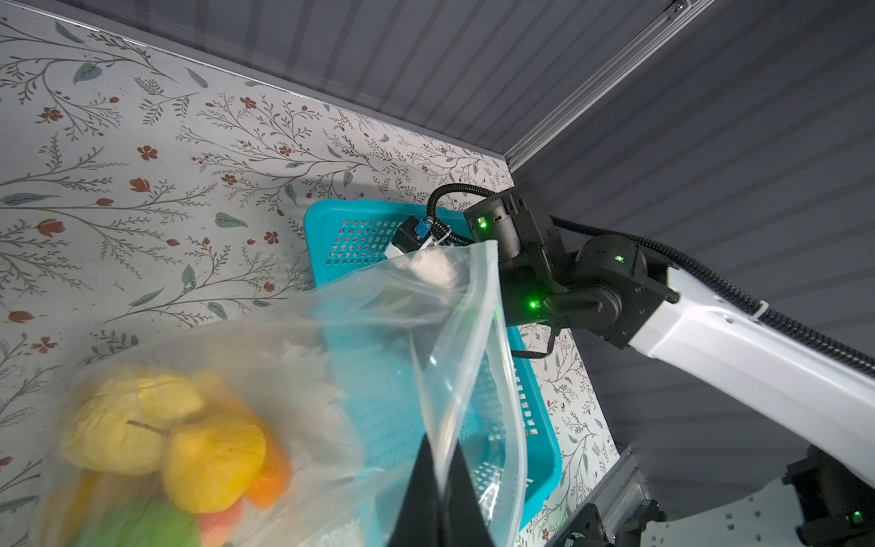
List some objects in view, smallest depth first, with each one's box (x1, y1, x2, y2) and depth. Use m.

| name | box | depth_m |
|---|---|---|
| yellow fruit | [60, 374, 204, 475] | 0.197 |
| yellow fruit | [162, 414, 266, 513] | 0.199 |
| red fruit | [195, 500, 242, 547] | 0.206 |
| blue plastic basket | [304, 200, 562, 529] | 0.363 |

